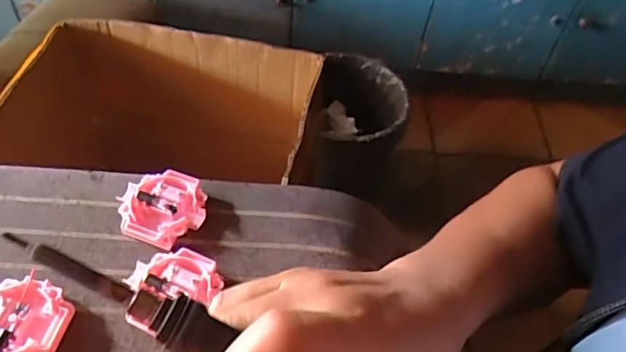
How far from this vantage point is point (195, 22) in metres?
1.283

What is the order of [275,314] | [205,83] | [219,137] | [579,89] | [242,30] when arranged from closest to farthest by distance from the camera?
[275,314], [205,83], [219,137], [242,30], [579,89]

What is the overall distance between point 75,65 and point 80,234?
55.5 centimetres

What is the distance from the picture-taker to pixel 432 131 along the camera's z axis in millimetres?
1358

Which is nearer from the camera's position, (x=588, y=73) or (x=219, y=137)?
(x=219, y=137)

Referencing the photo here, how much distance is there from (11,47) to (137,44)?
0.392 meters

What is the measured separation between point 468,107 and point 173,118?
866mm

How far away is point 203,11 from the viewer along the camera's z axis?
124.5 centimetres

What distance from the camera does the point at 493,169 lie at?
138.0 cm

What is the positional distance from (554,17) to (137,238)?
1273mm

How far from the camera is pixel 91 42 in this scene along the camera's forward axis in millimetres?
777

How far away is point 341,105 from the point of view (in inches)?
46.89

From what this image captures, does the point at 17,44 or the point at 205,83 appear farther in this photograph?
the point at 17,44

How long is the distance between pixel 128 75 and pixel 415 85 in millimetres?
835

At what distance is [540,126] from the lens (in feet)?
4.857

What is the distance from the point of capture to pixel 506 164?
4.635ft

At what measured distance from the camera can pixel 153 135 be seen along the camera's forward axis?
906mm

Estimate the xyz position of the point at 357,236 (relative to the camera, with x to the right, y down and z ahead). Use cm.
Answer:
(2.9, 4.0, 35.1)

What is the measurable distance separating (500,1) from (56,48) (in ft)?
3.283

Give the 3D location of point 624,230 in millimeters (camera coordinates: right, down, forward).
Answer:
(178, 31, 304)

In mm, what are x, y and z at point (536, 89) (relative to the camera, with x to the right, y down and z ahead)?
(621, -241, 1478)

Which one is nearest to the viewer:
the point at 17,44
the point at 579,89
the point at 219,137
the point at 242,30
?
the point at 219,137
